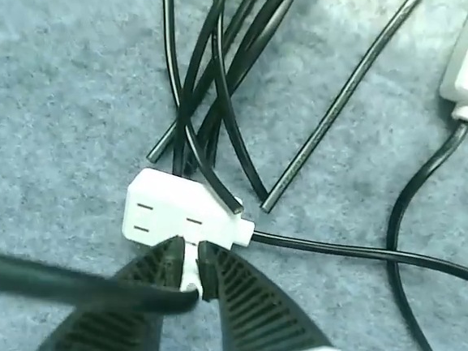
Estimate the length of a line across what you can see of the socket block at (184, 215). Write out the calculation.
Actual size ≈ 5.6 cm
Edge pixels: (125, 201), (252, 233)
Size in the image = √((252 − 125)² + (233 − 201)²) = 131 px
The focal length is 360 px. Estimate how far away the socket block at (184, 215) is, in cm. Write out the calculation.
Depth = focal length × actual size ÷ size in the image = 360 × 5.6 ÷ 131 = 15.4 cm
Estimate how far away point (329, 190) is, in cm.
17.0
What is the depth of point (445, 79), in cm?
15.9
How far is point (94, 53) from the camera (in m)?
0.18
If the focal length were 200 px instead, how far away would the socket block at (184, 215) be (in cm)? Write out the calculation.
Depth = focal length × actual size ÷ size in the image = 200 × 5.6 ÷ 131 = 8.5 cm
